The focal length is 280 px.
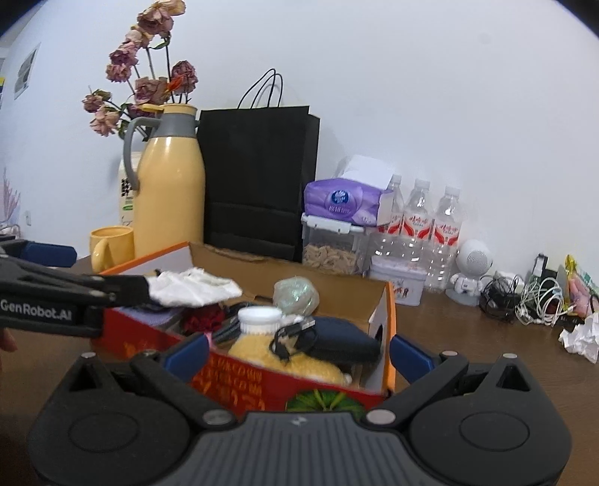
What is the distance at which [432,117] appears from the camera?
19.10 inches

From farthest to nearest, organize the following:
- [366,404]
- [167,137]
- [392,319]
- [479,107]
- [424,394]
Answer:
[479,107] → [167,137] → [392,319] → [366,404] → [424,394]

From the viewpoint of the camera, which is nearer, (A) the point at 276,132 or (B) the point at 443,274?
(A) the point at 276,132

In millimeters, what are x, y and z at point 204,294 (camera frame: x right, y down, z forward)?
(-104, 26, 289)

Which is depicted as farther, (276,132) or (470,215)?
(470,215)

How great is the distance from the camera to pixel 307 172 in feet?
1.659

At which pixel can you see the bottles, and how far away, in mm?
(419, 220), 515 mm

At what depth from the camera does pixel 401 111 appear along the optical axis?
0.500 metres

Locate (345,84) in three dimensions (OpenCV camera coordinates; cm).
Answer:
(10.0, -41.1, 51.1)

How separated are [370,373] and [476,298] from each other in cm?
43.5

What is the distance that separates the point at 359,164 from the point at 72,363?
559mm

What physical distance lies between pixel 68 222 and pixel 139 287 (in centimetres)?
115.9

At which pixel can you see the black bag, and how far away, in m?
(258,179), 0.514 m

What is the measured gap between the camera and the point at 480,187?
0.499m

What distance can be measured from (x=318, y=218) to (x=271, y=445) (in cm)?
44.5

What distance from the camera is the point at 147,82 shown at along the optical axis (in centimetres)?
39.5

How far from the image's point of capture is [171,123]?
39.8cm

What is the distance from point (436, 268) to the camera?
1.762ft

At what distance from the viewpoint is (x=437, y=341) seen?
36.5 centimetres
